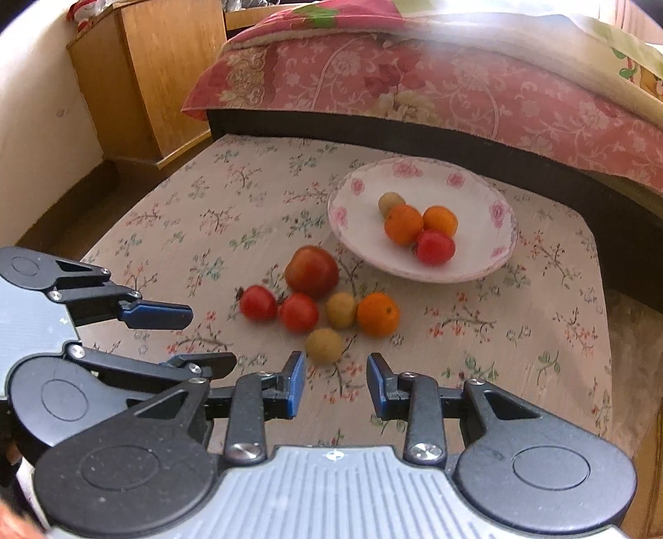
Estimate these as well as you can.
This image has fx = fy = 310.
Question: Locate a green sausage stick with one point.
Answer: I can't tell, because I don't see any green sausage stick.

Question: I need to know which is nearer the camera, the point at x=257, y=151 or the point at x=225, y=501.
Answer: The point at x=225, y=501.

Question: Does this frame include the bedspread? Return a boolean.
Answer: True

